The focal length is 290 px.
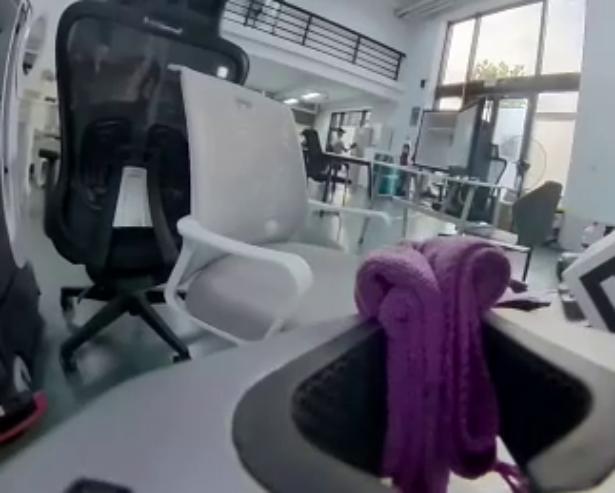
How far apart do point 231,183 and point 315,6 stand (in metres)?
6.13

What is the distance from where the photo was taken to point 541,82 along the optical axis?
2.98 meters

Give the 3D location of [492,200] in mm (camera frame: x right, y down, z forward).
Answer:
(1325, -291, 1799)

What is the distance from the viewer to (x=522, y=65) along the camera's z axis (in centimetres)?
321.9

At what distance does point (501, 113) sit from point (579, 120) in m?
1.61

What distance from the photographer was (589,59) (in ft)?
6.70

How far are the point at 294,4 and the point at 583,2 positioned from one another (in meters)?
5.47

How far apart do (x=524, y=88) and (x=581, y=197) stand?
219.2 centimetres

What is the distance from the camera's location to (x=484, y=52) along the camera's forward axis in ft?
12.67

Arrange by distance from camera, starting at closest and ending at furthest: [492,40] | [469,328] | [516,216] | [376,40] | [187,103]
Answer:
1. [469,328]
2. [187,103]
3. [516,216]
4. [492,40]
5. [376,40]

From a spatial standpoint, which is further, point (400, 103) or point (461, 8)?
point (400, 103)

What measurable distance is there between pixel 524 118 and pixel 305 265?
4.94m

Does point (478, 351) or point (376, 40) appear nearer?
point (478, 351)

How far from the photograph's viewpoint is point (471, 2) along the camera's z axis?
3647 millimetres

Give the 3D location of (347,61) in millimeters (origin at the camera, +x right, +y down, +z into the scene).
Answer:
(592, -3784, 5244)

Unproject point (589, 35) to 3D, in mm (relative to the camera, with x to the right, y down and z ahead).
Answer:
(3667, -2834, 1926)

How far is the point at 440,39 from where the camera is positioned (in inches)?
175.59

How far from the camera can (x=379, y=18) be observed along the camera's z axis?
16.457 feet

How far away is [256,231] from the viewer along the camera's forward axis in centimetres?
86.2

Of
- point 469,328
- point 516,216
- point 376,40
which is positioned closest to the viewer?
point 469,328

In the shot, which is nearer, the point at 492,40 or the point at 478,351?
the point at 478,351

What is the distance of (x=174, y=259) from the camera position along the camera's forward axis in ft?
2.83

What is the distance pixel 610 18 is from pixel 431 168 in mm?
3831
